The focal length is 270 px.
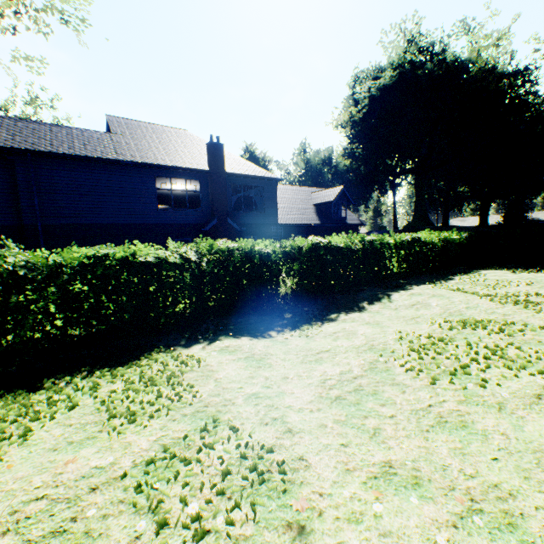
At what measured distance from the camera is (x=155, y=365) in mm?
5418

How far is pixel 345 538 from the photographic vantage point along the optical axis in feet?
7.10

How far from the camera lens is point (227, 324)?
26.4ft

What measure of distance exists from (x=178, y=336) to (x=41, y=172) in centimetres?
1277

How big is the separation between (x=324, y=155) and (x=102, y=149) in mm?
59301

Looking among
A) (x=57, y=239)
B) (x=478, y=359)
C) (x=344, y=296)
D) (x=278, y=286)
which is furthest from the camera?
(x=57, y=239)

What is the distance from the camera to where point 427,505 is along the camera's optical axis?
96.7 inches

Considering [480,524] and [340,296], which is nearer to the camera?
[480,524]

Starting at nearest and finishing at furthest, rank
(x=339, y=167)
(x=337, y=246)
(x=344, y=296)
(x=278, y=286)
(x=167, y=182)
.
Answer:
(x=278, y=286), (x=344, y=296), (x=337, y=246), (x=167, y=182), (x=339, y=167)

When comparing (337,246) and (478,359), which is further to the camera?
(337,246)

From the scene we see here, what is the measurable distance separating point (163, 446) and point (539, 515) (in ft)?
12.1

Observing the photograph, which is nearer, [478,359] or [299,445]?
[299,445]

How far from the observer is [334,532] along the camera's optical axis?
2211mm

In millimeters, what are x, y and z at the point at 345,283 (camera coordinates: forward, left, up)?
(12031, -3252, -508)

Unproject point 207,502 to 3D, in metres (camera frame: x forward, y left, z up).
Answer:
(2.49, 0.59, -2.11)

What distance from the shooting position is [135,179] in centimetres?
1571

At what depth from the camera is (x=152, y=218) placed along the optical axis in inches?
645

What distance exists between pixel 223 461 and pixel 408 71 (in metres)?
48.3

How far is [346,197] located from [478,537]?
26.4 m

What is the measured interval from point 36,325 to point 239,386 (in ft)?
17.3

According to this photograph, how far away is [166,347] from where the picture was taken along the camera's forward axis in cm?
632

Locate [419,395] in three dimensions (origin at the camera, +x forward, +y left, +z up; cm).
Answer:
(439, -238, -199)

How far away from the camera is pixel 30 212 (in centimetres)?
1321
